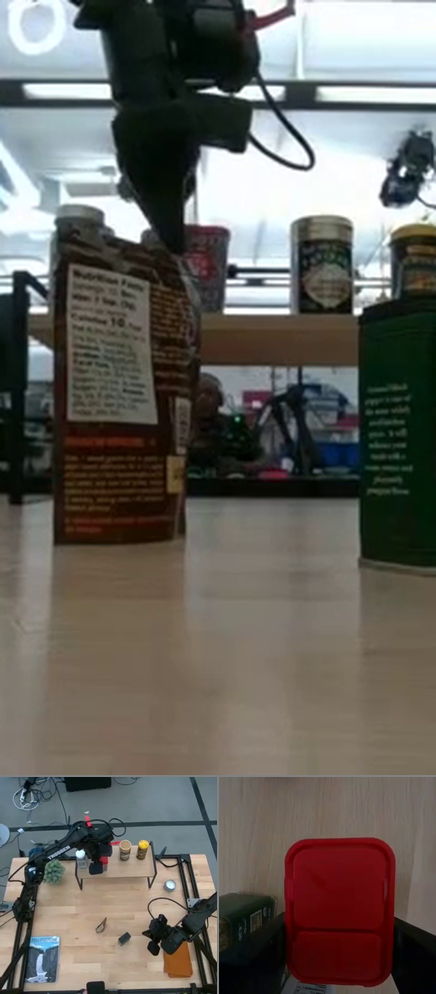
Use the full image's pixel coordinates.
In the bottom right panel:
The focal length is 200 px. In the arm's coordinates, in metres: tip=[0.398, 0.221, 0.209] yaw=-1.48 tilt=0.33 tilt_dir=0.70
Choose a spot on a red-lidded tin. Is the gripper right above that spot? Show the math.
Red-lidded tin: at (338, 910)
Spot straight below the gripper: (335, 921)
Error right in the picture ~ 0.005 m
Error up in the picture ~ 0.012 m
Picture right, in the arm's axes = (cos(yaw), sin(yaw)) = (cos(-1.48), sin(-1.48)) = (0.091, -0.996)
Picture up, in the arm's axes = (-sin(yaw), cos(yaw)) = (0.996, 0.091)
Move = error right * picture right + error up * picture up = 0.005 * (0.091, -0.996) + 0.012 * (0.996, 0.091) = (0.012, -0.004) m
New position = tip + move = (0.398, 0.221) + (0.012, -0.004) = (0.410, 0.217) m
Distance to move = sqrt(0.012**2 + (-0.004)**2) = 0.013 m
Lined up (within 0.02 m)? 0.013 < 0.02, so yes
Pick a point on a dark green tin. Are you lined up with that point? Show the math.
Dark green tin: at (238, 922)
Spot straight below the gripper: (335, 921)
Error right in the picture ~ -0.051 m
Error up in the picture ~ 0.001 m
Picture right, in the arm's axes = (cos(yaw), sin(yaw)) = (cos(-1.48), sin(-1.48)) = (0.091, -0.996)
Picture up, in the arm's axes = (-sin(yaw), cos(yaw)) = (0.996, 0.091)
Move = error right * picture right + error up * picture up = -0.051 * (0.091, -0.996) + 0.001 * (0.996, 0.091) = (-0.004, 0.051) m
New position = tip + move = (0.398, 0.221) + (-0.004, 0.051) = (0.394, 0.272) m
Distance to move = sqrt((-0.004)**2 + 0.051**2) = 0.051 m
Lined up (within 0.02 m)? 0.051 >= 0.02, so no
